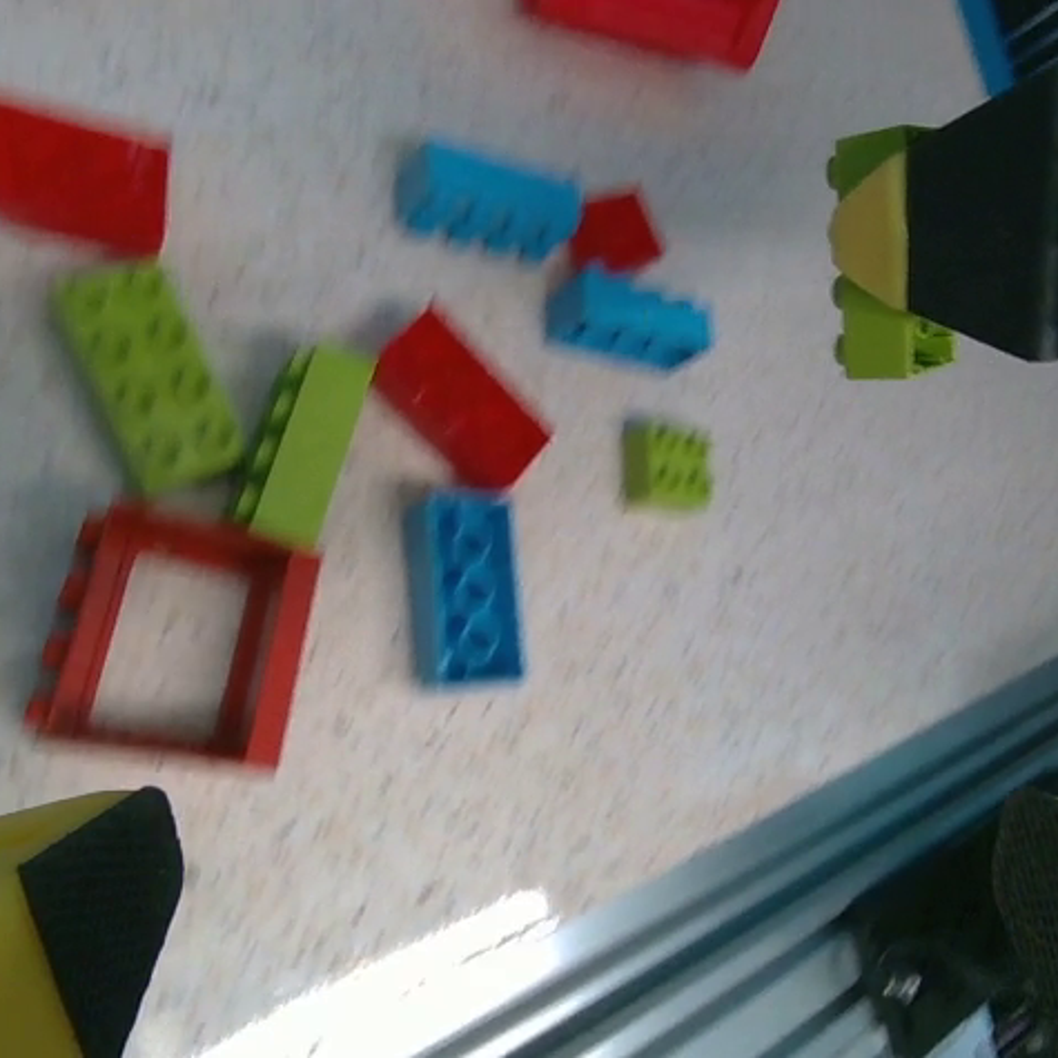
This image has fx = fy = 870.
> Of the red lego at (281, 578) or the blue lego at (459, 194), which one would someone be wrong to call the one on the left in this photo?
the blue lego
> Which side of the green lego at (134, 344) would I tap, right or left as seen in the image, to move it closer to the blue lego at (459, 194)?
left
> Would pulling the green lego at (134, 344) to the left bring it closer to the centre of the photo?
no
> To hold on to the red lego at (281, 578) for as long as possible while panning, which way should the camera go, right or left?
left
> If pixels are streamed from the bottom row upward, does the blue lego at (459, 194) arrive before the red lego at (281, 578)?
no
